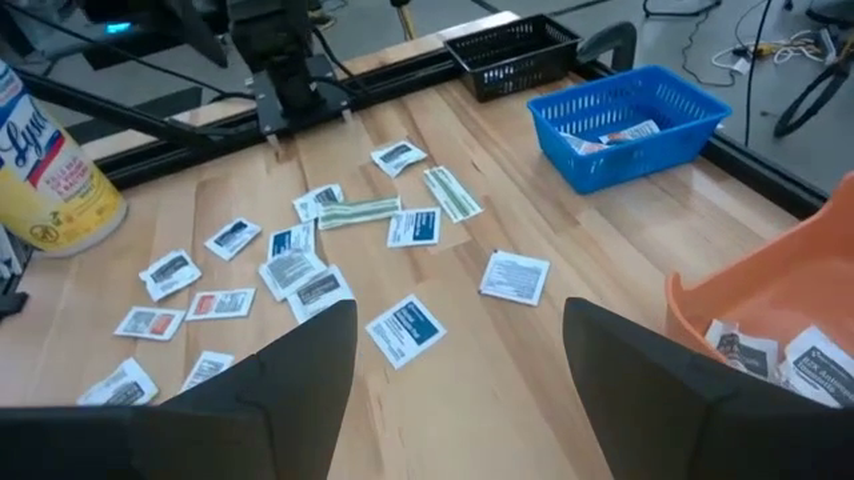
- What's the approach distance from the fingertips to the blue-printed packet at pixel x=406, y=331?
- 20.4 cm in the pointing direction.
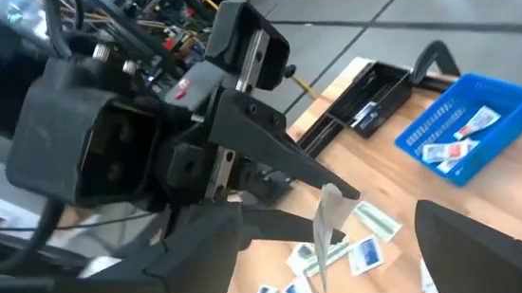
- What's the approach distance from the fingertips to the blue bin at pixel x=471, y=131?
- 34.4 cm in the pointing direction.
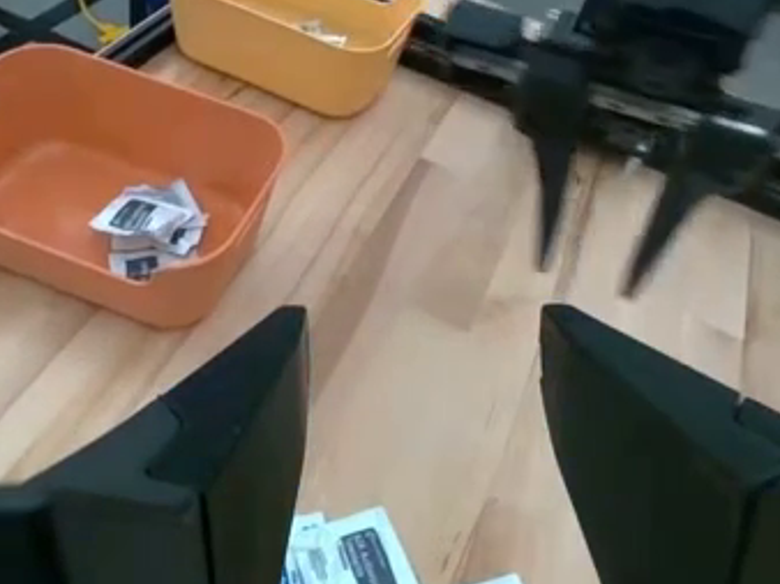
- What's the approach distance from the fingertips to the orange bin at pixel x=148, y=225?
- 35.4 cm in the pointing direction.
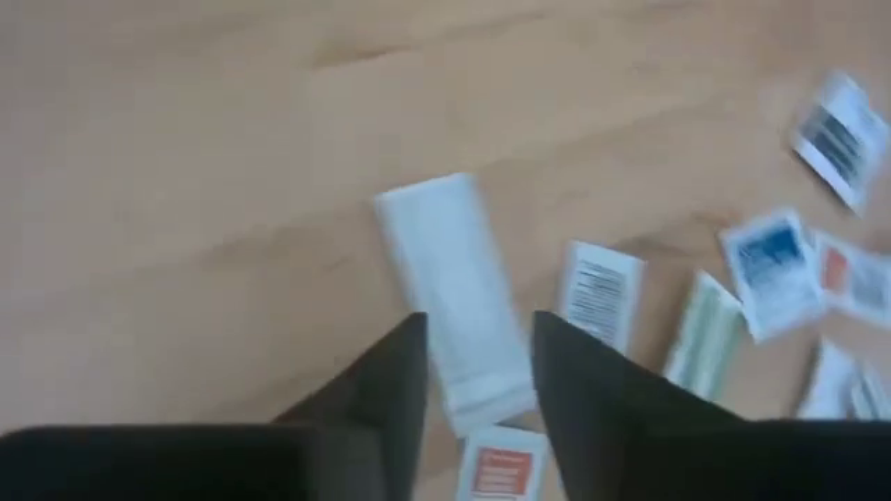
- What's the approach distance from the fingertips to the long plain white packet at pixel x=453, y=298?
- 4.4 cm in the pointing direction.
